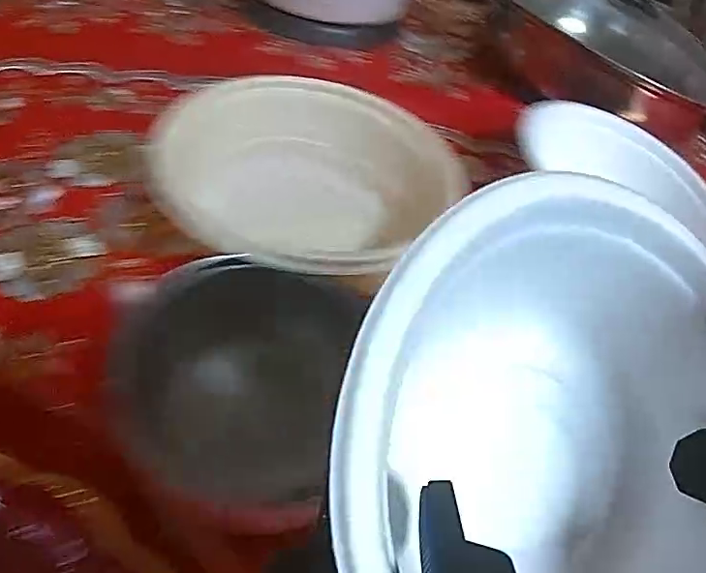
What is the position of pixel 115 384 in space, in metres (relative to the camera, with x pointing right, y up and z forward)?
(-0.078, -0.031, 0.182)

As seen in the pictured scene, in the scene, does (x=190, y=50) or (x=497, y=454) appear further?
(x=190, y=50)

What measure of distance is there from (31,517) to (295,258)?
5.28 inches

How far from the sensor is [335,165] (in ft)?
1.10

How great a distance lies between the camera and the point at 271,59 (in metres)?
0.42

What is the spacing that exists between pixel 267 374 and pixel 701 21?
3.515 ft

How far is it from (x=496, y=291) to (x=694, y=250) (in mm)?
54

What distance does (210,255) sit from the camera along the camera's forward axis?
28.6cm

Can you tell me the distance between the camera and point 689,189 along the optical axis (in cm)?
36.0

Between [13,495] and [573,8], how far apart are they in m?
0.60

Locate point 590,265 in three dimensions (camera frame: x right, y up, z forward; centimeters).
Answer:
(5.7, 0.6, 13.7)

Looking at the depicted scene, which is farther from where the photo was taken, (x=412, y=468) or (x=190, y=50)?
(x=190, y=50)

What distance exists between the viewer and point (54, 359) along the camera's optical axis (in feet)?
0.76

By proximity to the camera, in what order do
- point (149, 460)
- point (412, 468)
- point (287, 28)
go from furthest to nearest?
1. point (287, 28)
2. point (149, 460)
3. point (412, 468)

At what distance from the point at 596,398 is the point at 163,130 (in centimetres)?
21.5

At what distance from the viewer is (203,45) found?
419mm

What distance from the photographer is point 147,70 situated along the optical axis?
0.38 metres

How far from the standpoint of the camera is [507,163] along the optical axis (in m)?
0.40

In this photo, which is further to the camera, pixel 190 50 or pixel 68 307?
pixel 190 50

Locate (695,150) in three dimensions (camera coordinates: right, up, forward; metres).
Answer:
(0.335, 0.143, 0.511)

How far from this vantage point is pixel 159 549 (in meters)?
0.16

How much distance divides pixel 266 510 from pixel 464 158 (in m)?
0.28

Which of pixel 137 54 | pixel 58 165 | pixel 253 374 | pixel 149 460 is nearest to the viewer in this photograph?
pixel 149 460
